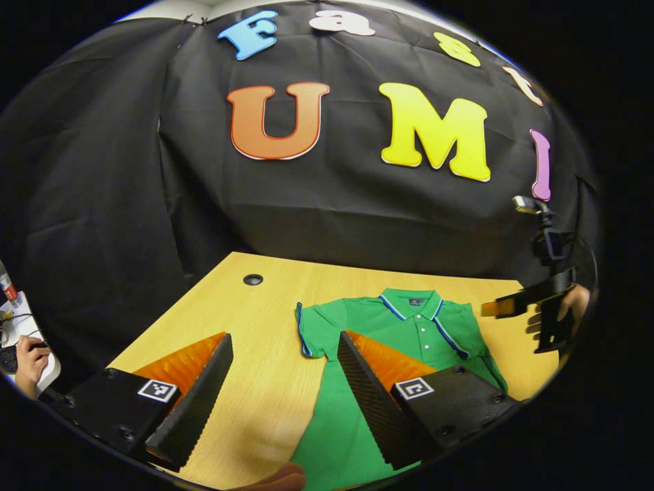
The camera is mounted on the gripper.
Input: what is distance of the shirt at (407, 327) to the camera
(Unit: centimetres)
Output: 40.5 centimeters
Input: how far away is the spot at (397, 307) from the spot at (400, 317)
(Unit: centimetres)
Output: 3.4 centimeters
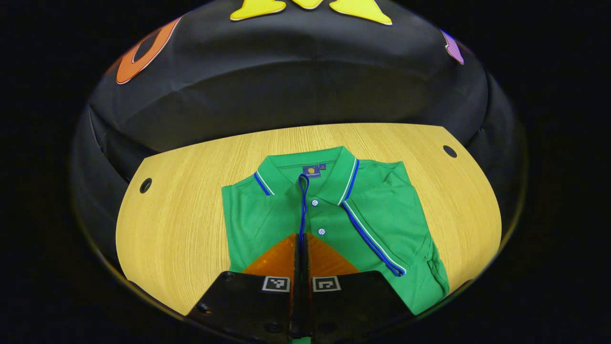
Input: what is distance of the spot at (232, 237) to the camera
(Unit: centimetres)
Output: 17.1 centimeters
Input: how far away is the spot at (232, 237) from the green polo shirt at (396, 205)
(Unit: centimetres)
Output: 22.5 centimeters
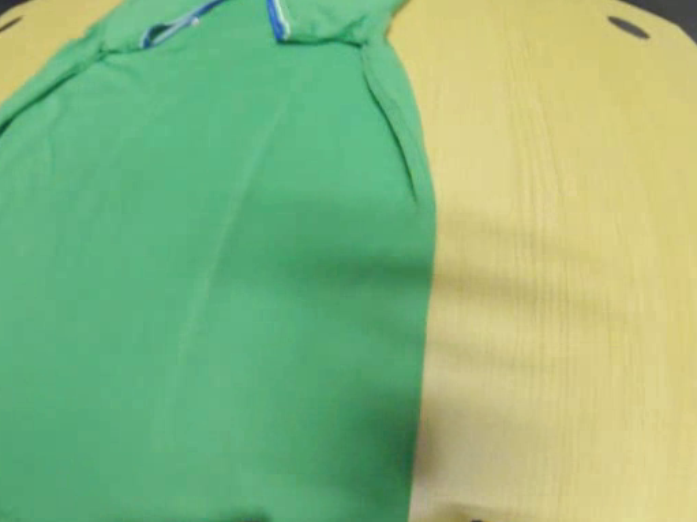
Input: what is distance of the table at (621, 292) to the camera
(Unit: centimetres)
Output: 18.1 centimeters
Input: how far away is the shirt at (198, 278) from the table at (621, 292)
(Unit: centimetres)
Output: 19.5 centimeters
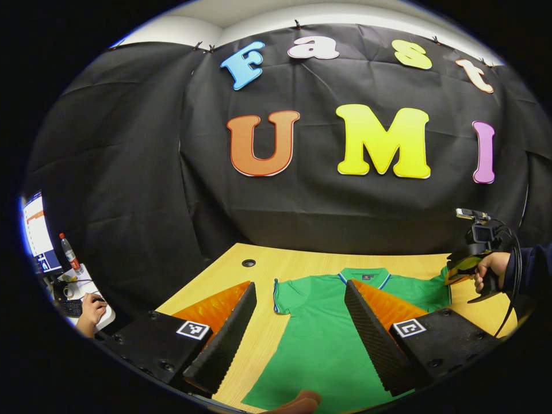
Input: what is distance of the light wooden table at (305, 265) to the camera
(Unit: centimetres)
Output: 59.9 centimeters
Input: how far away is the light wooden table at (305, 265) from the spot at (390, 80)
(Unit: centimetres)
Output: 84.4 centimeters
